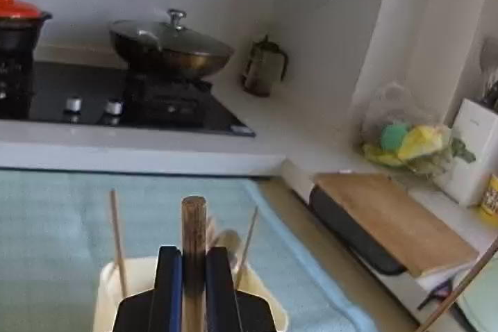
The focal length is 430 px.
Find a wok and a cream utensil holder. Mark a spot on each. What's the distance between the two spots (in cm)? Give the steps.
Wok: at (172, 49), depth ≈ 91.2 cm
Cream utensil holder: at (110, 289), depth ≈ 37.0 cm
Gap in the image plane ≈ 34.6 cm
Depth gap = 91.2 - 37.0 = 54.2 cm
Distance = √(gap in the image plane² + depth gap²) = √(34.6² + 54.2²) = 64.3 cm
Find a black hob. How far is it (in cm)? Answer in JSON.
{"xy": [82, 101], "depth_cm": 93.1}
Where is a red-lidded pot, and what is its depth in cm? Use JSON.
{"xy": [0, 21], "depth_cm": 80.7}
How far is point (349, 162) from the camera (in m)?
0.980
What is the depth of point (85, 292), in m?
0.516
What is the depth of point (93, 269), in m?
0.561
